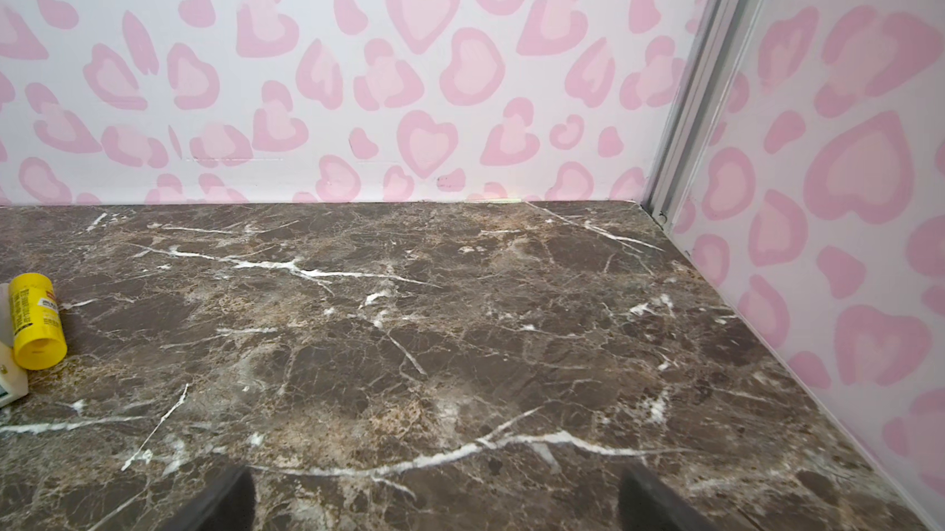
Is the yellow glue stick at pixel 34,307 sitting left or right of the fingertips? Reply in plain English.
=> The side of the gripper that the yellow glue stick at pixel 34,307 is on is the left.
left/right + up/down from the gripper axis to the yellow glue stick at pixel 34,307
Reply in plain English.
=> In the gripper's frame, pointing the fingers straight at the yellow glue stick at pixel 34,307 calls for a shift of 0.295 metres to the left and 0.056 metres down.
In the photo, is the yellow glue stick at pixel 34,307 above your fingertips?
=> Yes.
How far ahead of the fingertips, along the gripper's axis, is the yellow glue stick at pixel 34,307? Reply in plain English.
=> Along the tool axis, the yellow glue stick at pixel 34,307 sits beyond the tool tip by 0.170 metres.
